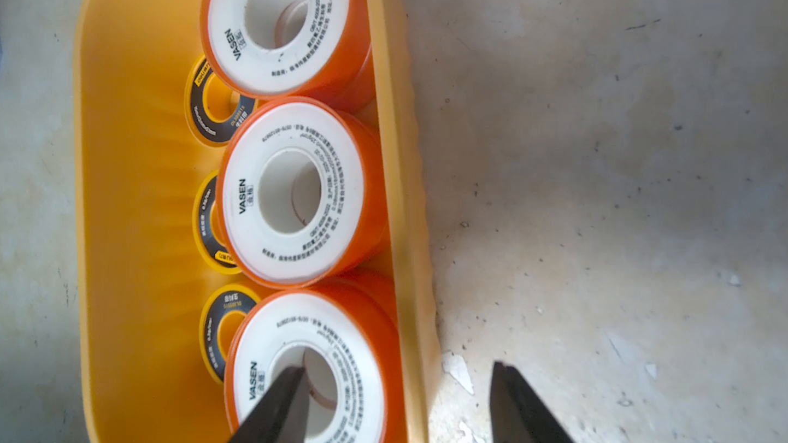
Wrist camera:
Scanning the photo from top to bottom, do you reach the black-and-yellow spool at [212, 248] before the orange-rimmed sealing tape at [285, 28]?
No.
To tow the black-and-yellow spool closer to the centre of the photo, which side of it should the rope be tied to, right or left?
Right.
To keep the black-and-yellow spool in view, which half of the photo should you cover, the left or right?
Right.
